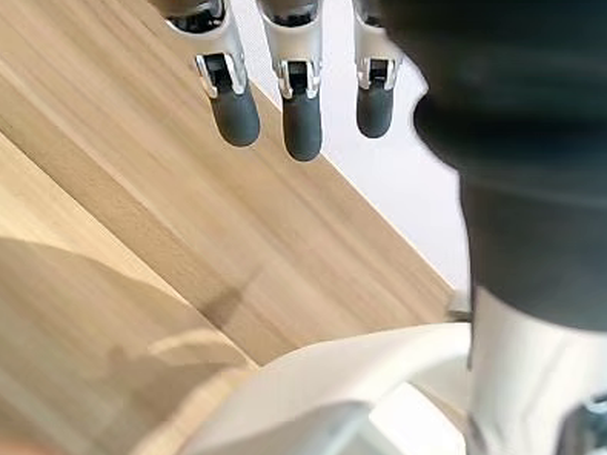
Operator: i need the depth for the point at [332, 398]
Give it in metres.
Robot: I'd say 0.093 m.
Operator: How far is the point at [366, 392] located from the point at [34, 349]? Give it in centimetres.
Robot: It's about 8.4 cm.
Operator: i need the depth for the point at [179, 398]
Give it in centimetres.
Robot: Around 13.0 cm.
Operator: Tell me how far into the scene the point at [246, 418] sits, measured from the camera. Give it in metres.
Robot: That's 0.112 m.
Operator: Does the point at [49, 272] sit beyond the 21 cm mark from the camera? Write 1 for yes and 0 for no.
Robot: 0
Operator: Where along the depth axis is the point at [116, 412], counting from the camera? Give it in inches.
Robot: Maybe 5.0 in.
